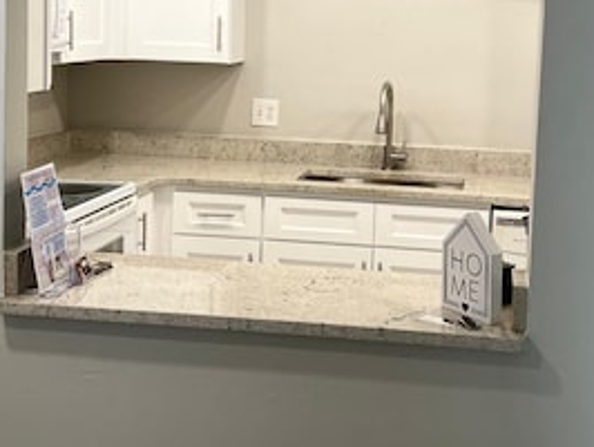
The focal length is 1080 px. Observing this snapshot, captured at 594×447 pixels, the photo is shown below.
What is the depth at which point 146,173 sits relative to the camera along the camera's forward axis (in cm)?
412

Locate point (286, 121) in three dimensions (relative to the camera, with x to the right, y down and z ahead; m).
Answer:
(-0.04, -0.44, 4.62)

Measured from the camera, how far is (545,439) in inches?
94.0

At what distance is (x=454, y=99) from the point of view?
14.7 ft

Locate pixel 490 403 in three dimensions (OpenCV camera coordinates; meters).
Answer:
(0.43, 0.39, 2.40)

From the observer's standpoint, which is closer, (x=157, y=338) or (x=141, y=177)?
(x=157, y=338)

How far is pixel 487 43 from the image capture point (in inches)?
174

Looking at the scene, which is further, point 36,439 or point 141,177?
point 141,177

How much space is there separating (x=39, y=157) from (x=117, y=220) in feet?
2.89

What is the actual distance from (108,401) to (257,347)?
38 cm

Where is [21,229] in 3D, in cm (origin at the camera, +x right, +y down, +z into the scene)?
(-66, 1, 262)

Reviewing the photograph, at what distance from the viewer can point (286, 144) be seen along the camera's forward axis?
15.0 ft

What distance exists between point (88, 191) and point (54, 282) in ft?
3.50

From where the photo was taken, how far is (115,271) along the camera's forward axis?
2.77m

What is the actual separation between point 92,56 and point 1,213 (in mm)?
1579

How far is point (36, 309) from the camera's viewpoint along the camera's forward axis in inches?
98.8

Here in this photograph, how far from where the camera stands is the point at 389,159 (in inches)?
176

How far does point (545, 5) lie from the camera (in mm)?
2224

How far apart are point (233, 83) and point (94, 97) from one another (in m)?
0.62

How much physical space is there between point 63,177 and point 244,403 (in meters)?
1.76

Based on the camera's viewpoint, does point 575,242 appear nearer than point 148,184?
Yes
